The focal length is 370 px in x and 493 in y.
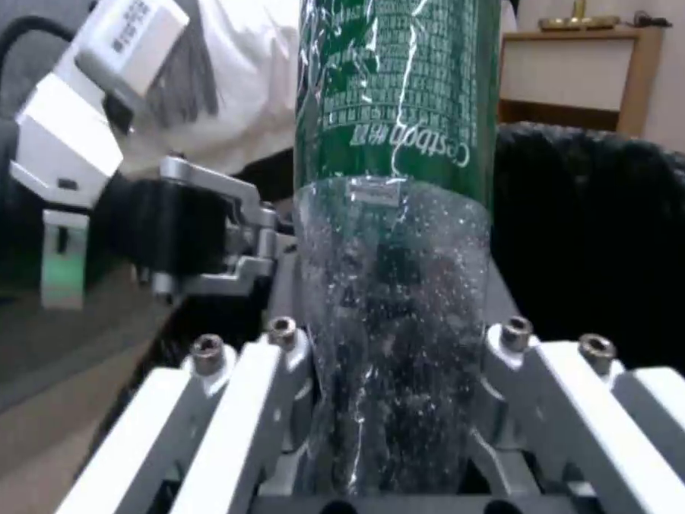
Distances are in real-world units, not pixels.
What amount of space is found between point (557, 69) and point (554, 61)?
0.02 metres

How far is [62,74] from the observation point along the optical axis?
14.5 centimetres

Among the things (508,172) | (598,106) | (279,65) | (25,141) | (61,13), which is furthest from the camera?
(598,106)

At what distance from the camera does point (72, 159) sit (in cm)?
13.0

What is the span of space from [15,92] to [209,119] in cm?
25.9

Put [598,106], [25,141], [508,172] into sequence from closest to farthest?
1. [25,141]
2. [508,172]
3. [598,106]

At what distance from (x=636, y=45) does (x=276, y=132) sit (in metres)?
1.04

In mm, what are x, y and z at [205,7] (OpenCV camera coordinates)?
(-238, -326, 639)

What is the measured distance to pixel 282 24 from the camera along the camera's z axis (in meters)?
0.73

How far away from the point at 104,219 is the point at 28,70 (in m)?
0.51

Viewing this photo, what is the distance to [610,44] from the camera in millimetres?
1062

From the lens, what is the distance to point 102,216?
0.447ft

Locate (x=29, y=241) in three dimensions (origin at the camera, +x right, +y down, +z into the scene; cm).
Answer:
(-10.9, -0.4, 12.8)

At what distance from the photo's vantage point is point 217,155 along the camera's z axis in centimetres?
69.6

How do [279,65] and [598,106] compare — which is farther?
[598,106]

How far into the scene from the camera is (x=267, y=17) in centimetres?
71.0

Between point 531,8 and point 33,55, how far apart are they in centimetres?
165.4

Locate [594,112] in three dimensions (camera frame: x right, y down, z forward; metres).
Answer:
(0.801, -0.344, 1.168)

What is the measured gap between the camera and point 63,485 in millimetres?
570

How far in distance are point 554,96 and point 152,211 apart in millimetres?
1363

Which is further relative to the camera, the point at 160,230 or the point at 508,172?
the point at 508,172

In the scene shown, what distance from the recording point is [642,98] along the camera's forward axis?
120.1 centimetres

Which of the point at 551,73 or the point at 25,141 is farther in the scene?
the point at 551,73
